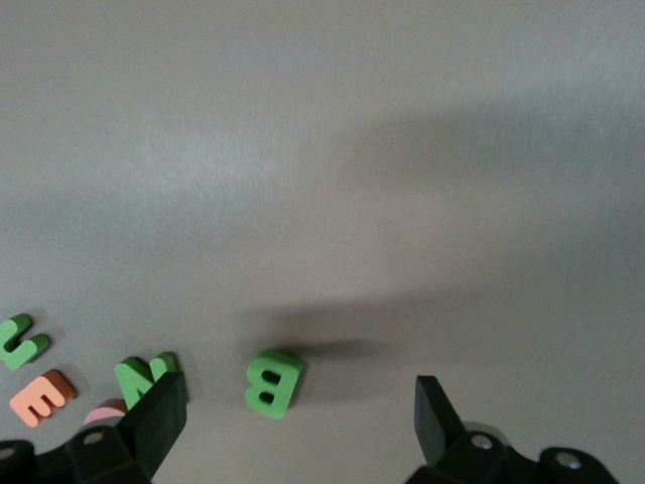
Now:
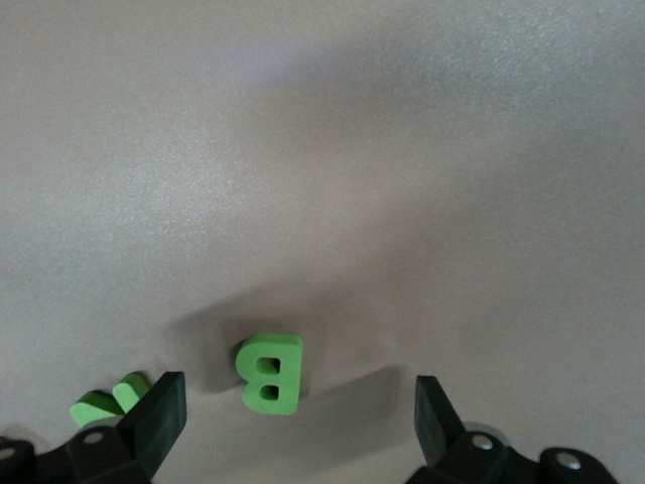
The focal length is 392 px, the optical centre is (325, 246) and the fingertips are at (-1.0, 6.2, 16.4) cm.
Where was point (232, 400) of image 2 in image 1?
[236, 395]
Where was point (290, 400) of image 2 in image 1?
[281, 408]
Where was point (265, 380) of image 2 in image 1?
[265, 387]
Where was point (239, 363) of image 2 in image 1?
[249, 369]
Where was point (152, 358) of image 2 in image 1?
[185, 345]
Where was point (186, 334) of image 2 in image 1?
[215, 334]
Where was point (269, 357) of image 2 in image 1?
[273, 371]
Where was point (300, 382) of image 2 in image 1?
[291, 396]
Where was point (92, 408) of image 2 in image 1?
[131, 371]
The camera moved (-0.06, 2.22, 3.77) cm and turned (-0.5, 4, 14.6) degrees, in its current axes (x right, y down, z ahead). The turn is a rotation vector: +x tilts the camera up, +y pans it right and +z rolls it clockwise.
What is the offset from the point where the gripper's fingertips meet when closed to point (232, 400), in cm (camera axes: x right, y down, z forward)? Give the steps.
Match in image 1: (236, 395)
Lens distortion: small
Without the rotation = (236, 395) rotated by (0.5, -4, -14.6) degrees = (248, 415)
Shift in x = 248 - 232 = 16 px
Pixels from centre = 248 - 325 = -77 px
Depth = (focal length × move right - pixels from centre × move ahead) / shift = (392 × (-0.06) - (-77) × 3.77) / 16 = (-23.52 - (-290.29)) / 16 = 266.77 / 16 = 16.7 cm
Right of the camera = (x - centre x) × depth / focal length = (232 - 325) × 16.7 / 392 = -4.0 cm
Down from the camera = (y - centre y) × depth / focal length = (400 - 246) × 16.7 / 392 = 6.6 cm
Offset = (right, down, depth) - fingertips = (-4.0, 6.6, 16.7) - (-1.0, 6.2, 16.4) = (-3.0, 0.4, 0.3) cm
Between the fingers? maybe
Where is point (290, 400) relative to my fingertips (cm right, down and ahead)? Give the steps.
Match in image 1: (281, 408)
Lens distortion: small, but the shift is too small to rely on once the turn is undone
Depth by eye ≈ 15.6 cm
Right of the camera = (x - centre x) × depth / focal length = (290 - 325) × 15.6 / 392 = -1.4 cm
Down from the camera = (y - centre y) × depth / focal length = (400 - 246) × 15.6 / 392 = 6.1 cm
Offset = (right, down, depth) - fingertips = (-1.4, 6.1, 15.6) - (-1.0, 6.2, 16.4) = (-0.4, -0.1, -0.8) cm
Between the fingers? yes
